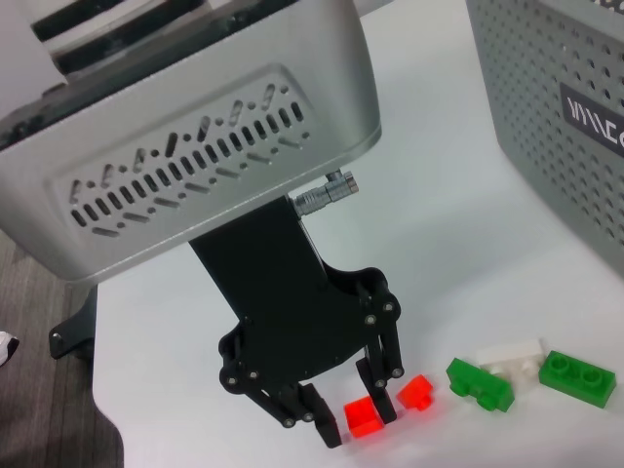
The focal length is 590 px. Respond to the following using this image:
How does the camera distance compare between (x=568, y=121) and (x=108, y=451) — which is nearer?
(x=568, y=121)

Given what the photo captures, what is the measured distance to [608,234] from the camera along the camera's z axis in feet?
0.995

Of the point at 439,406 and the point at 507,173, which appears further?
the point at 507,173

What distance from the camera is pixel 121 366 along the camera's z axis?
1.379 ft

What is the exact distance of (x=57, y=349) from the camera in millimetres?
1468

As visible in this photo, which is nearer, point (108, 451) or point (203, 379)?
point (203, 379)

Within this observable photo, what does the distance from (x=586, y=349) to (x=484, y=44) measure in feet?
0.588

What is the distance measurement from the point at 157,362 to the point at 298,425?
127mm

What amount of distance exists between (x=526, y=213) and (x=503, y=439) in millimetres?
154

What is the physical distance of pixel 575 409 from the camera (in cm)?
28.3

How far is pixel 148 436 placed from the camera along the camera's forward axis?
36.5cm

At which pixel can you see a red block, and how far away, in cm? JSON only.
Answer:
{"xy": [363, 418], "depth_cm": 30.5}

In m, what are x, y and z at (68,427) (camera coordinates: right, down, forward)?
(-0.605, 0.463, 1.451)

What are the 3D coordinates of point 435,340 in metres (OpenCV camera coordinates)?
(0.067, 0.059, 0.338)

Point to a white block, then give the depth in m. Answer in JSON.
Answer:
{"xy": [509, 356], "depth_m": 0.300}

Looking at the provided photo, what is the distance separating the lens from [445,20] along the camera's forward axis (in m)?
0.601

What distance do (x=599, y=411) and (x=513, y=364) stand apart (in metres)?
0.043

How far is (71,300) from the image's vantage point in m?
1.820

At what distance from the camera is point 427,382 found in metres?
0.308

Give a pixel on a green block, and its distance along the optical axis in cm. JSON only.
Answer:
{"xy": [480, 383], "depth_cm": 29.6}
